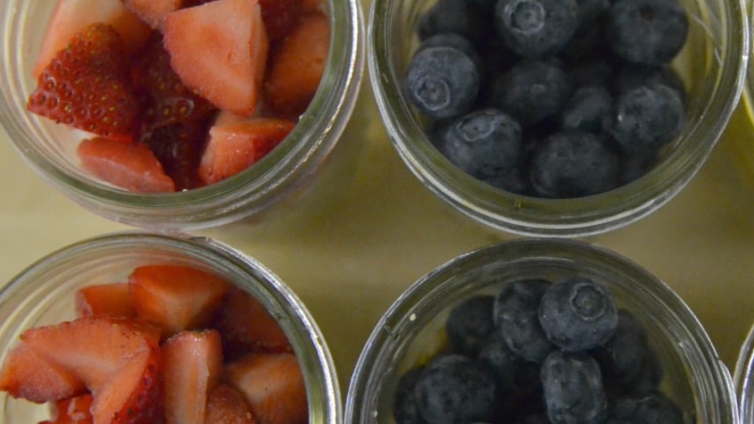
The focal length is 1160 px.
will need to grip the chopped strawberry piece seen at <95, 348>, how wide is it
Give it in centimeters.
Maybe 1.8 cm.
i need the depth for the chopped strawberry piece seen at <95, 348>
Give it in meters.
About 0.222 m from the camera.
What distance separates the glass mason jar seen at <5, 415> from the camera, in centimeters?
I'd say 24.0 cm.
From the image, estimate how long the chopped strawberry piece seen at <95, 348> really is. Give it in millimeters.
It's 26 mm long.
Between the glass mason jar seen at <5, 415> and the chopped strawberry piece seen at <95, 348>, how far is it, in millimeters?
Estimated: 35 mm.
